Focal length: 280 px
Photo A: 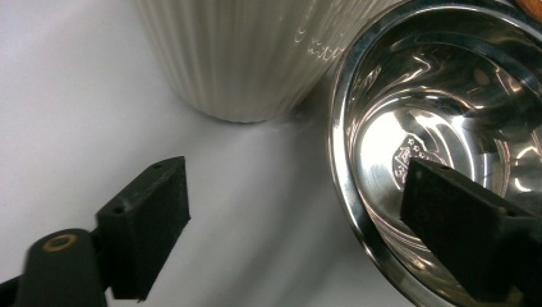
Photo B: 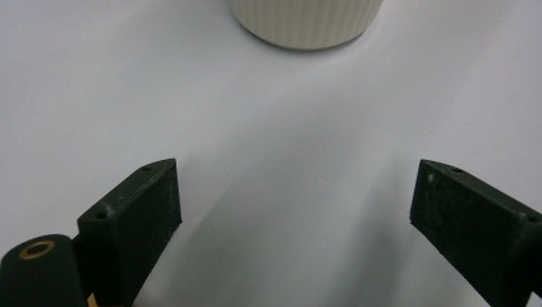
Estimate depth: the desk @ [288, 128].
around 13cm
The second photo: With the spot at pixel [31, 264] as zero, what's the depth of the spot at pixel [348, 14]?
around 8cm
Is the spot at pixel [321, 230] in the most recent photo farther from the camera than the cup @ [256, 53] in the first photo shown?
yes
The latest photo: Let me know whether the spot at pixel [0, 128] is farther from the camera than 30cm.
no
